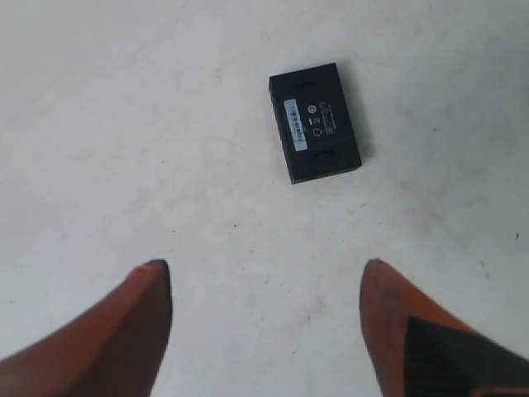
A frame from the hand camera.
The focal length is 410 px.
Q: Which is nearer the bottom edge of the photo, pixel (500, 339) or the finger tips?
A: pixel (500, 339)
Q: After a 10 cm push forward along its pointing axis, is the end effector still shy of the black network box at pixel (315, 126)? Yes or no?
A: yes
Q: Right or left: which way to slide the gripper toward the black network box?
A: right
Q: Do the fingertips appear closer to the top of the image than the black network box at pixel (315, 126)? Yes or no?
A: no
